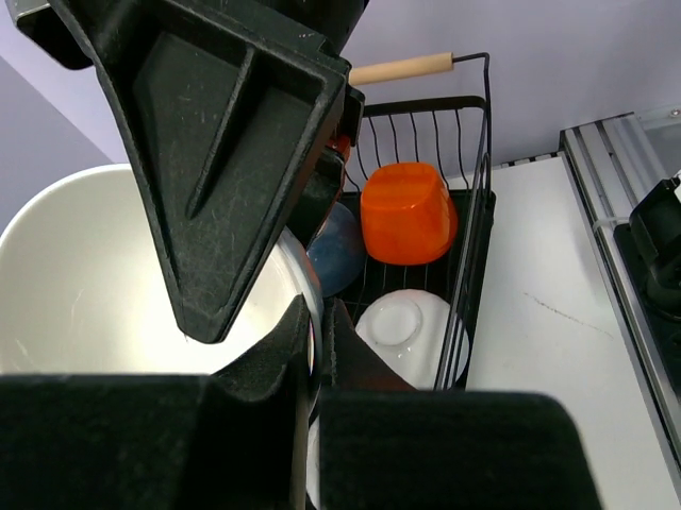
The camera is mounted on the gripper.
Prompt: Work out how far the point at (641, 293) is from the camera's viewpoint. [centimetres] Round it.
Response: ~43 centimetres

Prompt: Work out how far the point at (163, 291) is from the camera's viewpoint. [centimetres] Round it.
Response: ~17 centimetres

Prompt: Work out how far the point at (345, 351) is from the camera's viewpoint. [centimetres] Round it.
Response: ~9 centimetres

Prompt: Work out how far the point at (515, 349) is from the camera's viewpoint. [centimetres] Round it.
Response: ~46 centimetres

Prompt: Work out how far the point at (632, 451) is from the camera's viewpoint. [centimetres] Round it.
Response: ~37 centimetres

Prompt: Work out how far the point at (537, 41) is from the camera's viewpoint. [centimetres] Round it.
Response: ~50 centimetres

